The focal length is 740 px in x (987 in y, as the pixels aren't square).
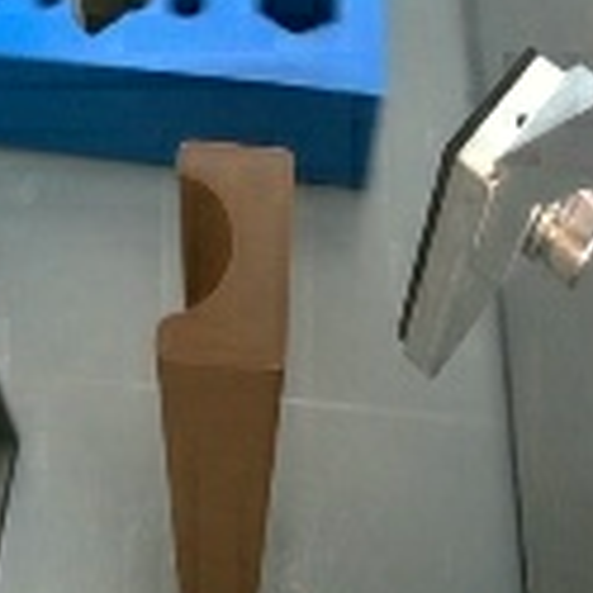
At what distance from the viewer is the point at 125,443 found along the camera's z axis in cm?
30.9

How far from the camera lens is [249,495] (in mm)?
202

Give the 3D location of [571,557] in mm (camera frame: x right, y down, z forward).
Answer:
(101, 72, 285)

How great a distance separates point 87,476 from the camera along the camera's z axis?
0.989 ft

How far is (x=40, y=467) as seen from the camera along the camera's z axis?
0.987ft

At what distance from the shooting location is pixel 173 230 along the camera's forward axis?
1.175 feet

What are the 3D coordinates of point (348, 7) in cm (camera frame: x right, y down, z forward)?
(2.5, -10.5, 36.1)

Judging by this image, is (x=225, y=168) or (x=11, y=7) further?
(x=11, y=7)

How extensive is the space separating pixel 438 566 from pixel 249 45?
191 millimetres

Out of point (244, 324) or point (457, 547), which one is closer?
point (244, 324)

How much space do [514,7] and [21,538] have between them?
0.320 m

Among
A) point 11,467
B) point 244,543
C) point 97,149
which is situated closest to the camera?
point 244,543

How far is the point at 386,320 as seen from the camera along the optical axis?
1.142ft

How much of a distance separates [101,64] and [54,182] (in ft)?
0.193

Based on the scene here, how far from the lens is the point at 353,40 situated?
352mm

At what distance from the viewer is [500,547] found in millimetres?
308

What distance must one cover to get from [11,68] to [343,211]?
168mm

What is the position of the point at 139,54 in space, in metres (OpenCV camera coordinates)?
(-0.072, -0.084, 0.336)

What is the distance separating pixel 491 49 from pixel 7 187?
262mm

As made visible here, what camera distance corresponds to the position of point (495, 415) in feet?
1.093

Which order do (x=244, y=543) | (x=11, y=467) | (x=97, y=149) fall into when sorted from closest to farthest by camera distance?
(x=244, y=543) < (x=11, y=467) < (x=97, y=149)

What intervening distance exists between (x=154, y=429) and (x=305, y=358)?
0.072 m

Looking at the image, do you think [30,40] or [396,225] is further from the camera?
[396,225]
